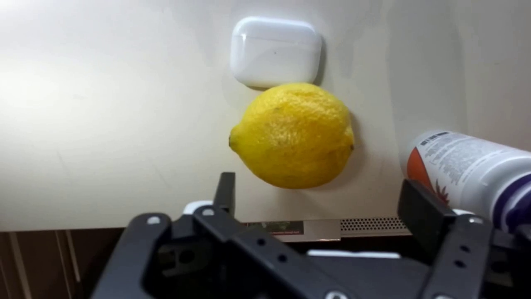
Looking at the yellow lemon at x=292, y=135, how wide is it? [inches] approx. 2.6 inches
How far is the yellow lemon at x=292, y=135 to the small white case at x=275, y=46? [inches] approx. 2.7 inches
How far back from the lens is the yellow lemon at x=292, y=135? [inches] approx. 6.7 inches
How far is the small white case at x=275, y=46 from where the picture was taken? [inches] approx. 7.8 inches
